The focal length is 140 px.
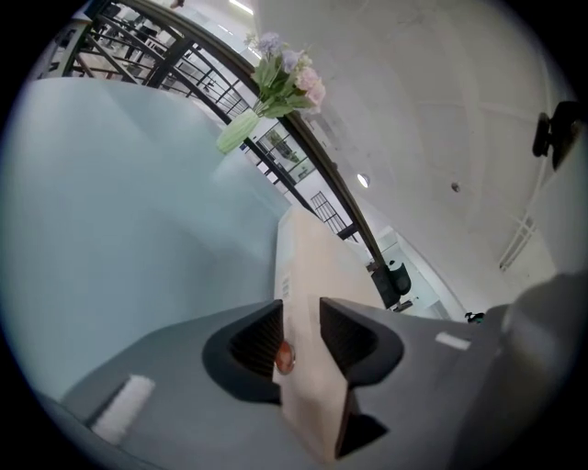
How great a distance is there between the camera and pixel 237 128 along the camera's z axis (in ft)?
0.875

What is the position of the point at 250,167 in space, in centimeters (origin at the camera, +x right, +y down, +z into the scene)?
(-15.6, -22.1, 42.6)

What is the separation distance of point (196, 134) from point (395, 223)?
4666mm

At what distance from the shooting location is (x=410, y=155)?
2700 millimetres

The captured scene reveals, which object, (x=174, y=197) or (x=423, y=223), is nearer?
(x=174, y=197)

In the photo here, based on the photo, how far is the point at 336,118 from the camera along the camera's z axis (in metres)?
4.041

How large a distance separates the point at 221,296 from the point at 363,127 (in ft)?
16.845

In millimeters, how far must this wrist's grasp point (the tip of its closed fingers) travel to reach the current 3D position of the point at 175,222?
152

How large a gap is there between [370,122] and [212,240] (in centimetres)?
480.7

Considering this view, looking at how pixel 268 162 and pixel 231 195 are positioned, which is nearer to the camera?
pixel 231 195

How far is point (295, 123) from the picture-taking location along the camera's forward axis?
48.5cm

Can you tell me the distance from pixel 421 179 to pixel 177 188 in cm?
468.4

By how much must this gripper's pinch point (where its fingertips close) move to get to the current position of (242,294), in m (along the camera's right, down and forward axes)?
(-0.071, 0.018, 0.036)

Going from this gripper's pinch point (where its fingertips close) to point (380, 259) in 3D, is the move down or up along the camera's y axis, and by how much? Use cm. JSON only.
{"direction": "down", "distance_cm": 17.0}

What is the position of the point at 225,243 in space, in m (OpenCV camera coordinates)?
(-0.094, 0.014, 0.170)

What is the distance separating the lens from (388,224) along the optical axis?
12.853 ft

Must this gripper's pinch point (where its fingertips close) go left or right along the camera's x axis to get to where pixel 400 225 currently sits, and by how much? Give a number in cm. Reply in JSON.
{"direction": "right", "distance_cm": 301.6}

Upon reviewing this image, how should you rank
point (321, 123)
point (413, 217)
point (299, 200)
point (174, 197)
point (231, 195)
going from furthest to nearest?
1. point (321, 123)
2. point (413, 217)
3. point (299, 200)
4. point (231, 195)
5. point (174, 197)

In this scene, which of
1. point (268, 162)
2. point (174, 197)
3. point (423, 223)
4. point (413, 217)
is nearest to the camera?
point (174, 197)

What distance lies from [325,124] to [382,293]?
6305 millimetres

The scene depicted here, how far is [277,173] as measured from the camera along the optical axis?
63.3cm

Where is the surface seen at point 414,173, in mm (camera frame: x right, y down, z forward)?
(3260, -1640, 2964)

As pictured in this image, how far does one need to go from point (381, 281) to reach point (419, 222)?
3874mm

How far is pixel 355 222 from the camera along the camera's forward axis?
838 millimetres

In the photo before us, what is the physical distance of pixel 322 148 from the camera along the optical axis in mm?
568

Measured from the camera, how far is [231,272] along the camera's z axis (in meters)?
0.153

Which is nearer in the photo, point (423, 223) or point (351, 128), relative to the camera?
point (423, 223)
